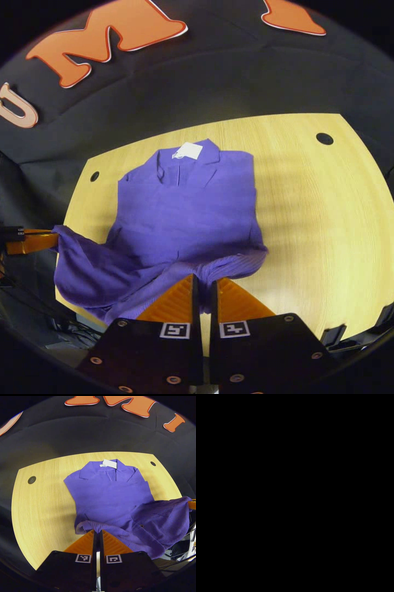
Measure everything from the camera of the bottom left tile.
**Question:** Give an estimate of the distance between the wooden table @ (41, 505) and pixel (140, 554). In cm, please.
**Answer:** Roughly 33.7 centimetres in a straight line.

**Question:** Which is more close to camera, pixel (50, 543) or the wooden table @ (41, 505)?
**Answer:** Pixel (50, 543) is closer to the camera.

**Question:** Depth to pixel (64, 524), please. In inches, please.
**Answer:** Approximately 10.3 inches.

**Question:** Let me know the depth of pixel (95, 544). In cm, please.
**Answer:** 9.1 centimetres or so.

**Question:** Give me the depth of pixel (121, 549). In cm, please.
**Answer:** Depth: 7.7 centimetres.

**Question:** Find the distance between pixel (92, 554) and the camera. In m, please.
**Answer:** I'd say 0.069 metres.

